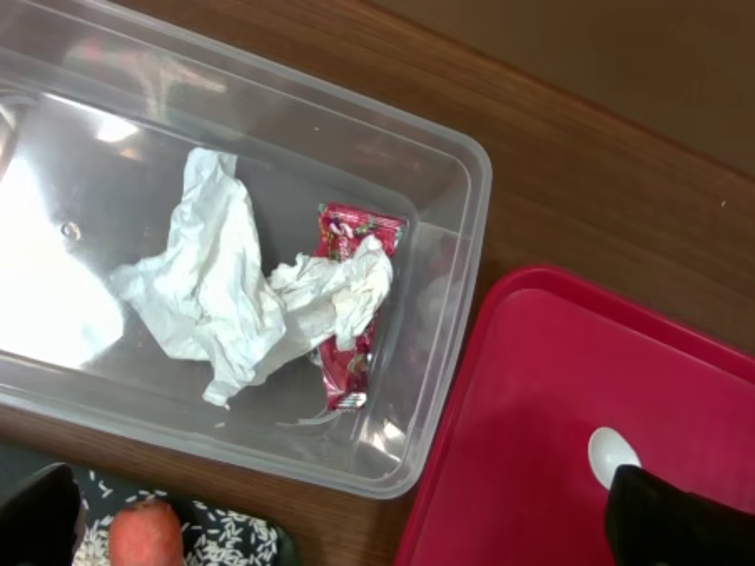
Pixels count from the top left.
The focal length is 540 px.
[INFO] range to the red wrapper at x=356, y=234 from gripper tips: 25.9 cm
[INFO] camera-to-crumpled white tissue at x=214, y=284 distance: 31.4 cm
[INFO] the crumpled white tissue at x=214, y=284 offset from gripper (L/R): 7.7 cm left
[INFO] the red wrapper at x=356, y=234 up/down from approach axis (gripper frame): 4.0 cm down
